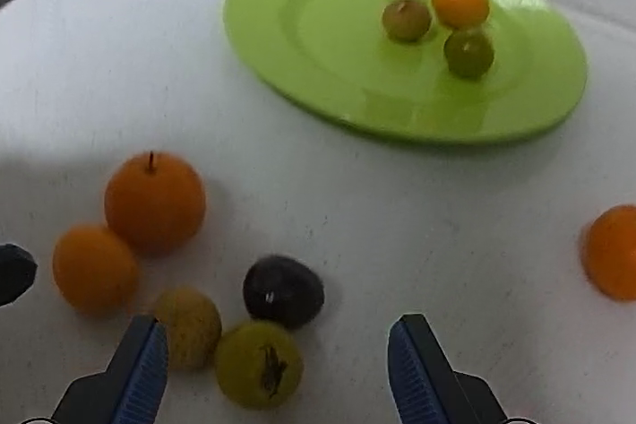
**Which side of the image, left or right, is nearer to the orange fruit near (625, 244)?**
right

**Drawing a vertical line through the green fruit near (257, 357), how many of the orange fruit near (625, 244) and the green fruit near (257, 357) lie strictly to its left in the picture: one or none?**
none

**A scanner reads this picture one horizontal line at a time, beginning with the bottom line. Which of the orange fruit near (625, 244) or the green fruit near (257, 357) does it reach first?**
the green fruit

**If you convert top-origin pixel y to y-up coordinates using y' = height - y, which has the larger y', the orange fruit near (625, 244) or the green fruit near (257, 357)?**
the orange fruit

